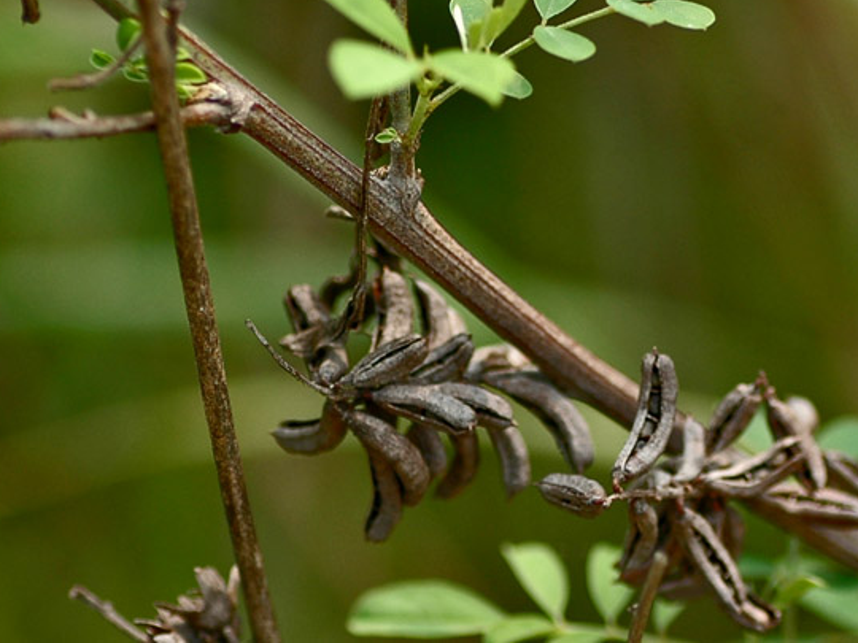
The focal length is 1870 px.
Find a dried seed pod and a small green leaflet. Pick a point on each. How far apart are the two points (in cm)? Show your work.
Dried seed pod: at (649, 419), depth ~ 19.9 cm
Small green leaflet: at (359, 5), depth ~ 16.9 cm
Offset across the image ~ 4.8 cm
Depth offset = 19.9 - 16.9 = 3.0 cm
Total distance = sqrt(offset across the image**2 + depth offset**2) = sqrt(4.8**2 + 3.0**2) = 5.7 cm
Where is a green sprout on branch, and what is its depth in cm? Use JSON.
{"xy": [488, 27], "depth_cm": 18.1}
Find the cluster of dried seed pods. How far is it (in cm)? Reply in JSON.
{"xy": [723, 477], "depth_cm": 20.5}
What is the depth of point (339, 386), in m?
0.19
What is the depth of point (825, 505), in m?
0.21
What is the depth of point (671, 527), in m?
0.20
